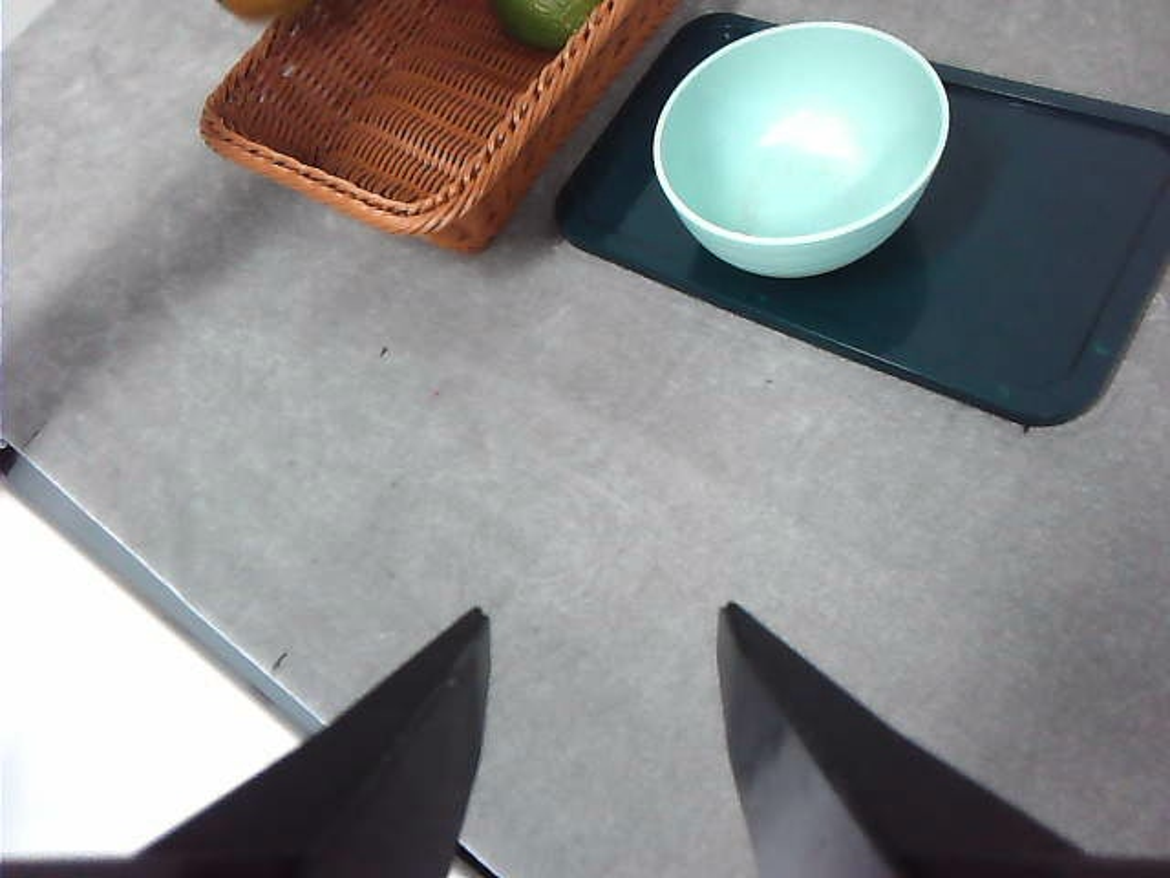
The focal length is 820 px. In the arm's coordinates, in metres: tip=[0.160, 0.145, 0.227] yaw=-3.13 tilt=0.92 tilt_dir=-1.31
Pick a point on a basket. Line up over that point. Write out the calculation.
Basket: at (393, 128)
Where the gripper would land: (767, 790)
Gap right in the picture ~ -0.183 m
Gap up in the picture ~ 0.359 m
Picture right, in the arm's axes = (cos(yaw), sin(yaw)) = (cos(-3.13), sin(-3.13)) = (-1.000, -0.012)
Picture up, in the arm's axes = (-sin(yaw), cos(yaw)) = (0.012, -1.000)
Move = gap right * picture right + gap up * picture up = -0.183 * (-1.000, -0.012) + 0.359 * (0.012, -1.000) = (0.187, -0.357) m
New position = tip + move = (0.160, 0.145) + (0.187, -0.357) = (0.347, -0.212) m
Length of the move = sqrt(0.187**2 + (-0.357)**2) = 0.403 m
Lined up before moving (within 0.02 m)? 0.403 >= 0.02, so no
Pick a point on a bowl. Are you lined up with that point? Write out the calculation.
Bowl: at (803, 149)
Where the gripper would land: (767, 790)
Gap right in the picture ~ 0.044 m
Gap up in the picture ~ 0.284 m
Picture right, in the arm's axes = (cos(yaw), sin(yaw)) = (cos(-3.13), sin(-3.13)) = (-1.000, -0.012)
Picture up, in the arm's axes = (-sin(yaw), cos(yaw)) = (0.012, -1.000)
Move = gap right * picture right + gap up * picture up = 0.044 * (-1.000, -0.012) + 0.284 * (0.012, -1.000) = (-0.041, -0.285) m
New position = tip + move = (0.160, 0.145) + (-0.041, -0.285) = (0.119, -0.140) m
Length of the move = sqrt((-0.041)**2 + (-0.285)**2) = 0.288 m
Lined up (within 0.02 m)? 0.288 >= 0.02, so no
